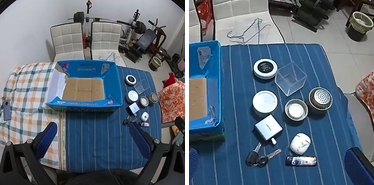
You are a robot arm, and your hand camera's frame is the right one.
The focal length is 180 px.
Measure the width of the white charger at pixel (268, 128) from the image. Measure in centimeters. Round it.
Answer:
6 cm wide.
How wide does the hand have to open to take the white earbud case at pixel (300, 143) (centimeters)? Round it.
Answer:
5 cm, roughly.
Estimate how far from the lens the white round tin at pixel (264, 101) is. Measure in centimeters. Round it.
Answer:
It's about 47 cm away.
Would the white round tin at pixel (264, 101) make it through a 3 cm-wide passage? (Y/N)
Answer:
N.
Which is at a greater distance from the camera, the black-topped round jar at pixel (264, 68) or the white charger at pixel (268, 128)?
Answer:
The farther one is the black-topped round jar.
